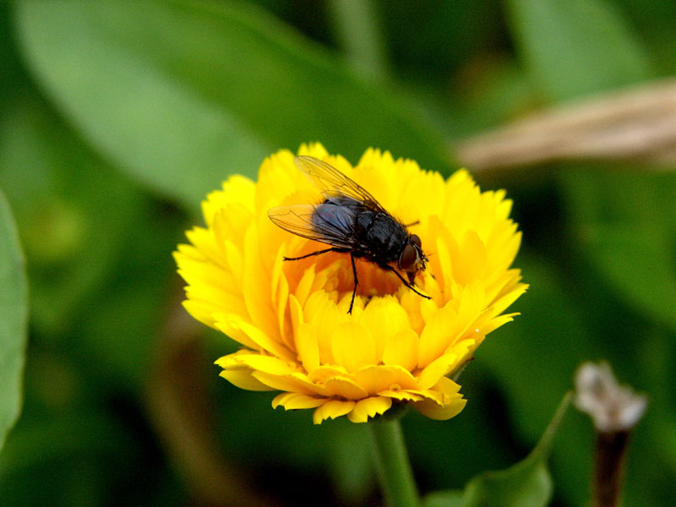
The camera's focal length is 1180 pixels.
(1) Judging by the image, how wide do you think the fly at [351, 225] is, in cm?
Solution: 0.7
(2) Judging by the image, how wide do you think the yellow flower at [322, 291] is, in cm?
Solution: 2.1
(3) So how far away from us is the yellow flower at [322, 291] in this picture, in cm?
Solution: 7.6
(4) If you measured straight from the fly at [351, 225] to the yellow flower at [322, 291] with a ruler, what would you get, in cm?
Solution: 1.0
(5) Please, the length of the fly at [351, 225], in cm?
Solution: 1.4
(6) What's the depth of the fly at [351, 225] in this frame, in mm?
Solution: 85
